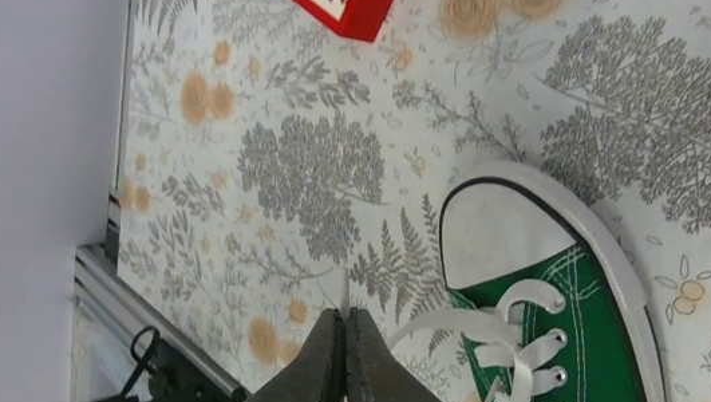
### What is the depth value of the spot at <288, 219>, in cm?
around 44.4 cm

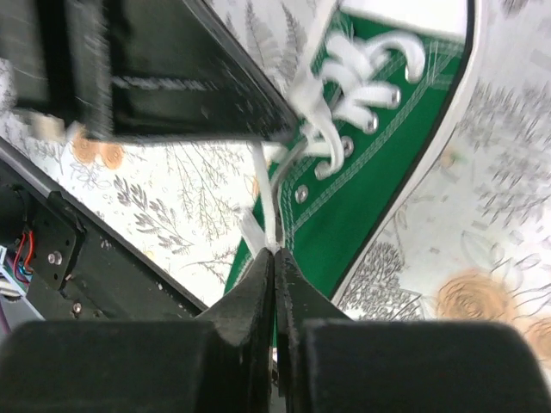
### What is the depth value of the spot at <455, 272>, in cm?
around 21.7 cm

